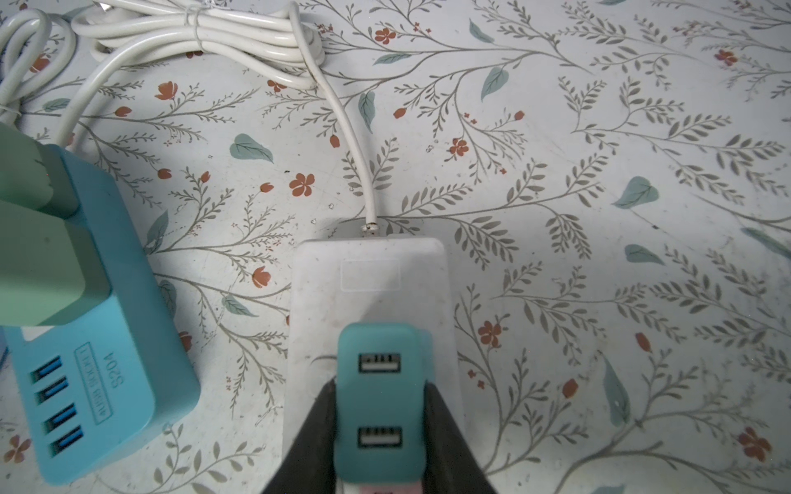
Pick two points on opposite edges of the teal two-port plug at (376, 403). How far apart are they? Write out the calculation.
Actual size ≈ 2.5 cm
Endpoints: (336, 402), (423, 405)
Size in the image = √((423 − 336)² + (405 − 402)²) = 87 px
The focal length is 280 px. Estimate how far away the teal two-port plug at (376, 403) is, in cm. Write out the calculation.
Distance = focal length × actual size ÷ size in the image = 280 × 2.5 ÷ 87 = 8.0 cm
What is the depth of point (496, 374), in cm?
15.0
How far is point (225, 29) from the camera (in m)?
0.183
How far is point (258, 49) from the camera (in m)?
0.182
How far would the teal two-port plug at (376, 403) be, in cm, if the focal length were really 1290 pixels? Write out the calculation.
Distance = focal length × actual size ÷ size in the image = 1290 × 2.5 ÷ 87 = 37.1 cm
